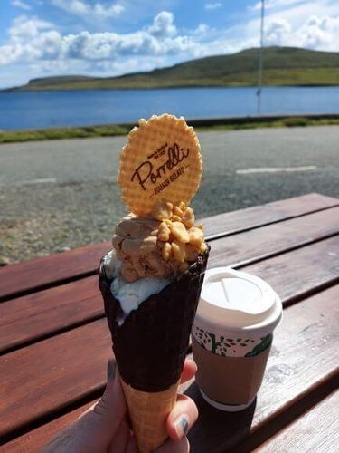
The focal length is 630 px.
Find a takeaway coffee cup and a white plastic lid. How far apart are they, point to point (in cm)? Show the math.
Takeaway coffee cup: pixel (233, 336), depth ≈ 52.3 cm
White plastic lid: pixel (238, 303), depth ≈ 53.6 cm
Offset in the image plane ≈ 2.7 cm
Depth offset = 53.6 - 52.3 = 1.3 cm
Total distance = sqrt(offset in the image plane^2 + depth offset^2) = sqrt(2.7^2 + 1.3^2) = 3.0 cm
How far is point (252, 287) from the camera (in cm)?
55.6
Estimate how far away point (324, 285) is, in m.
0.77
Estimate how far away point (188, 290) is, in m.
0.48
